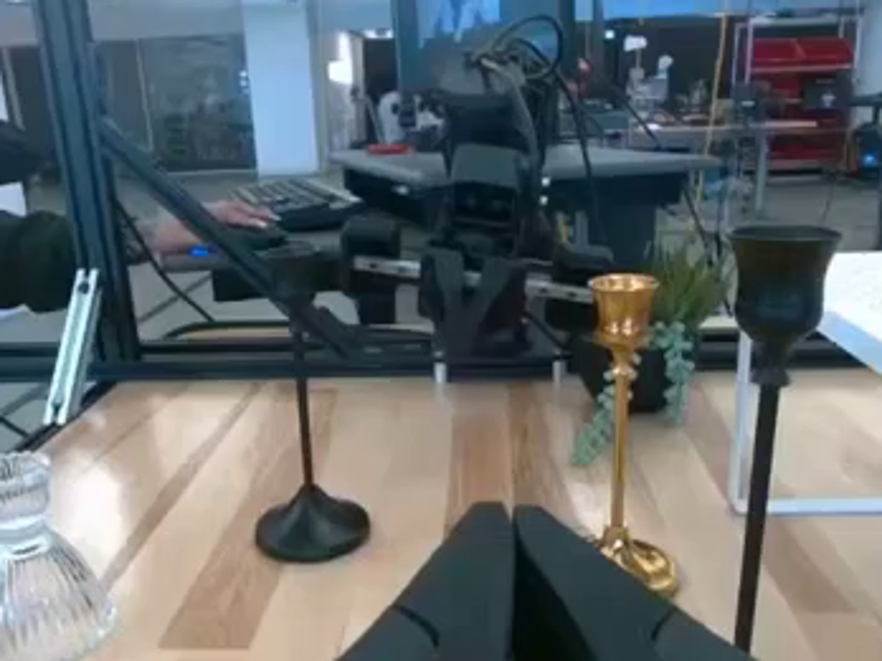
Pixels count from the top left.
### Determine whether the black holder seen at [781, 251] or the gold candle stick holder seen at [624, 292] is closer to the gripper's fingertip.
the black holder

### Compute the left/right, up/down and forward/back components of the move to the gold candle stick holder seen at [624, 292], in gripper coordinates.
right by 7.3 cm / down by 3.1 cm / forward by 27.1 cm

